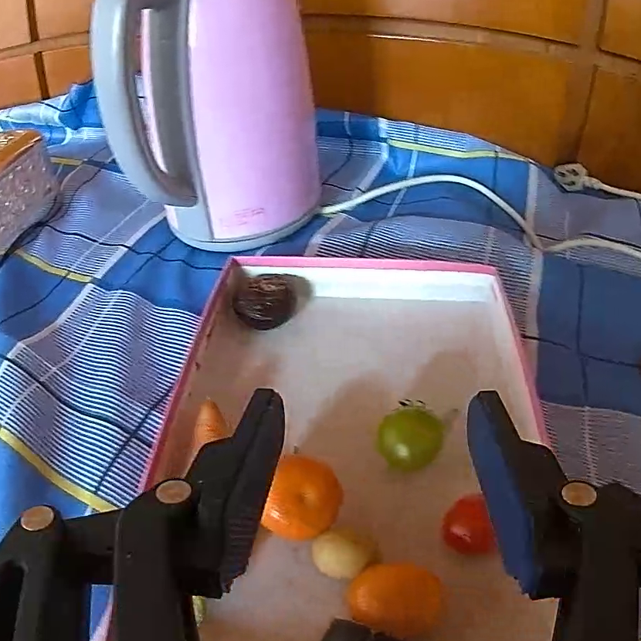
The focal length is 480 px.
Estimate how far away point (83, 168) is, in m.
0.490
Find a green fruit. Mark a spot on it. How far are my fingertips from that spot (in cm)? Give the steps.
Where the fingertips would meet: at (372, 398), depth: about 13.1 cm
Green fruit: at (409, 432), depth: about 21.9 cm
Ahead = object depth - fingertip depth = 21.9 - 13.1 = 8.8 cm
Right of the fingertips: about 1.8 cm
Down from the fingertips: about 4.1 cm
Total distance = sqrt(ahead^2 + right^2 + down^2) = sqrt(8.8^2 + 1.8^2 + 4.1^2) = 9.9 cm
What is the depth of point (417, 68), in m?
0.484
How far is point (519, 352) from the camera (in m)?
0.263
